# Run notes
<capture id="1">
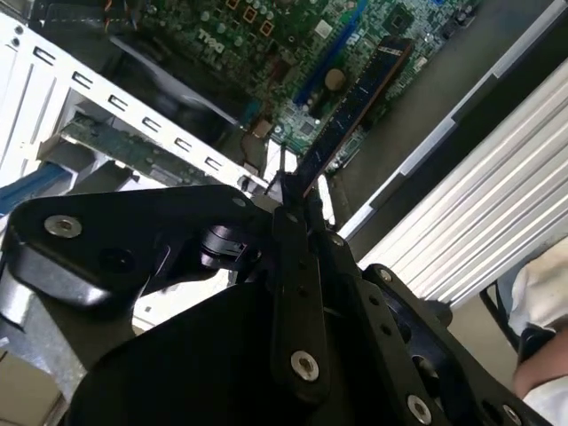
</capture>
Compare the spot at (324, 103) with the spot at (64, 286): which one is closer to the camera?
the spot at (64, 286)
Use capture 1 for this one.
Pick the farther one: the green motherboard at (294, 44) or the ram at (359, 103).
the green motherboard
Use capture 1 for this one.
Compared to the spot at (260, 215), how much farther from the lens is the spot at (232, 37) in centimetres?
21.6 cm
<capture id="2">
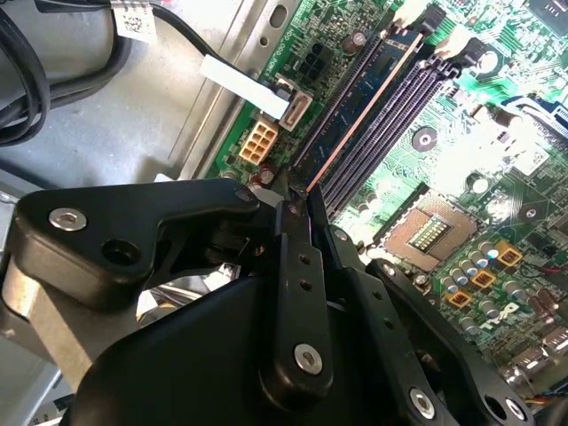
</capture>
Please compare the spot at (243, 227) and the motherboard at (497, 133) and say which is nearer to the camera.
the spot at (243, 227)
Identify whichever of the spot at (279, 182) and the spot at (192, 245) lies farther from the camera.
the spot at (279, 182)
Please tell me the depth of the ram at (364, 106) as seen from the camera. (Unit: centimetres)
14.3 cm
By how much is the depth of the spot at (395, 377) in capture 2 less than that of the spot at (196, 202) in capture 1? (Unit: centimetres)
3.2 cm
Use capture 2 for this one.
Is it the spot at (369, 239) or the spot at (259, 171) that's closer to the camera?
the spot at (259, 171)
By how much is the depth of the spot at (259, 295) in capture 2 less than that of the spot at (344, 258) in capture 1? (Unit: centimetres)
3.2 cm
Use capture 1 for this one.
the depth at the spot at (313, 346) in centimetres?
6.9 cm
